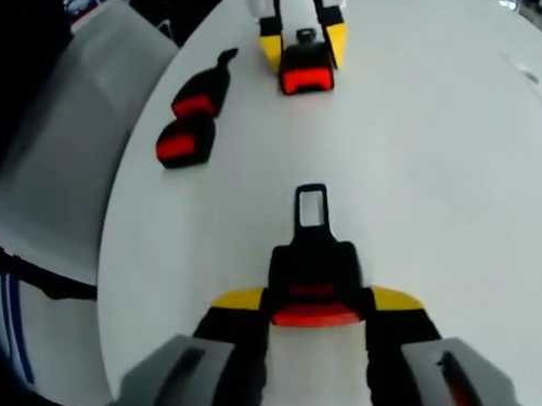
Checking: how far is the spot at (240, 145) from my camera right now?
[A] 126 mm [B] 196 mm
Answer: B
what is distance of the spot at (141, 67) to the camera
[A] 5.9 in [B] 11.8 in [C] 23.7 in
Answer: B
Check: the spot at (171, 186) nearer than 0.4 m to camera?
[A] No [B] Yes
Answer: B
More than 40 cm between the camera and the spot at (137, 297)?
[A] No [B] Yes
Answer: A
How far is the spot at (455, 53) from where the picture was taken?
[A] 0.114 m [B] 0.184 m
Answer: B
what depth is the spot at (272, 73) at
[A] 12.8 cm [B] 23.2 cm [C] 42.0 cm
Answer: B
